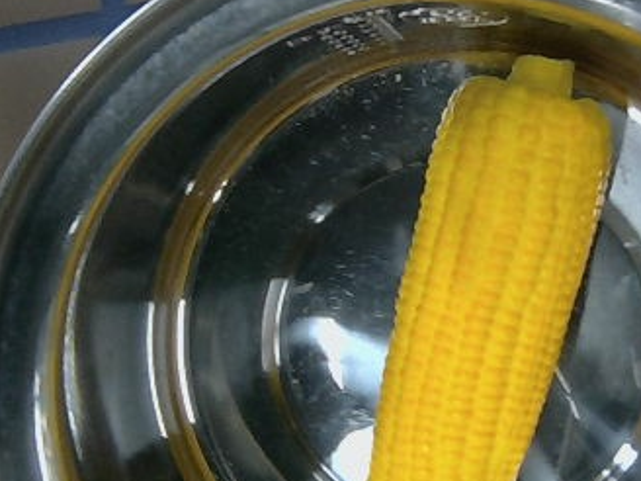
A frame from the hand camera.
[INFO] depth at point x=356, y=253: 32.1 cm.
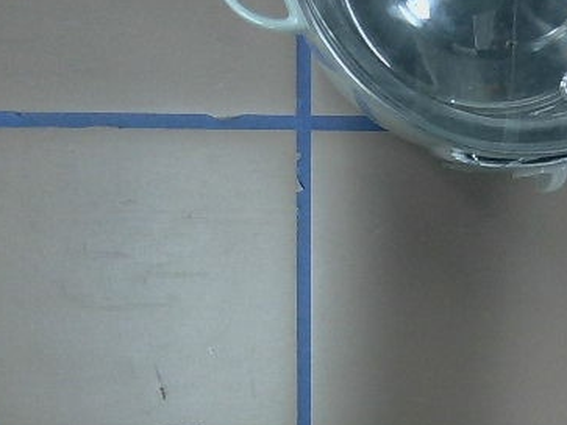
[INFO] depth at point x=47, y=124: 50.6 cm.
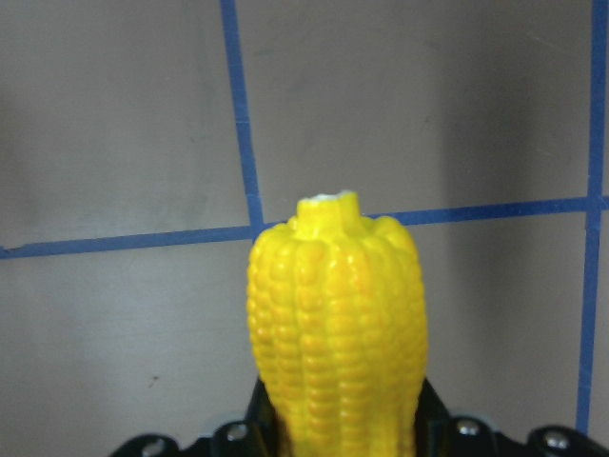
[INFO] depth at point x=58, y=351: 34.3 cm.
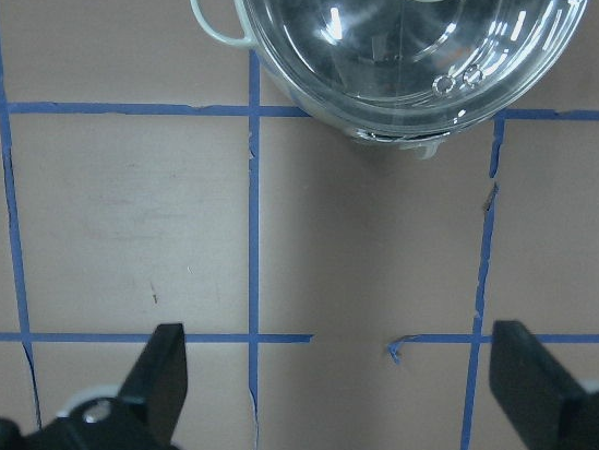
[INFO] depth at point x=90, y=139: 48.5 cm.
